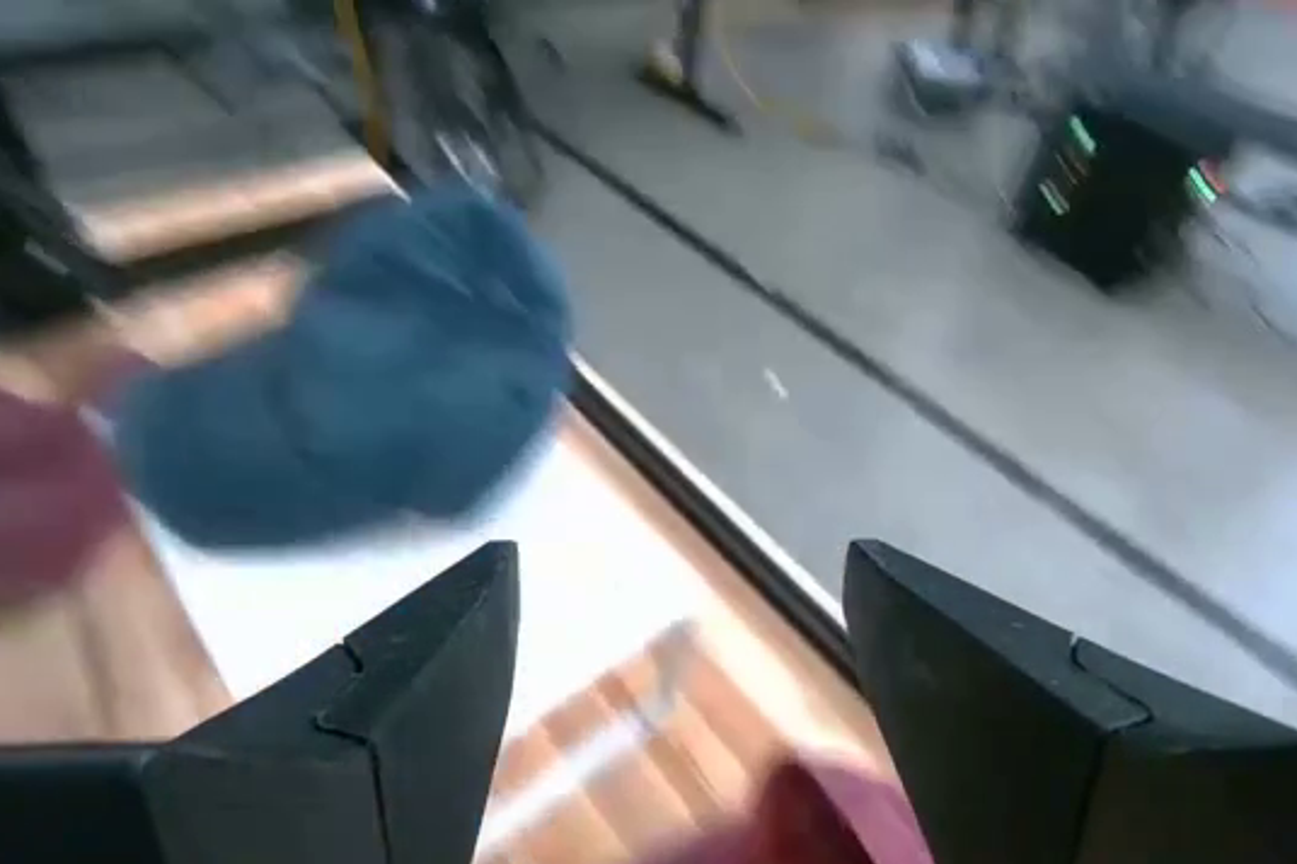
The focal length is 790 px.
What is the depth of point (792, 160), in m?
3.12
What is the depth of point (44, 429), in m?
0.55
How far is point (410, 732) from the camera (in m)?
0.07
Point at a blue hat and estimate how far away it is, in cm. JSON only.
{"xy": [354, 422], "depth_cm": 40.2}
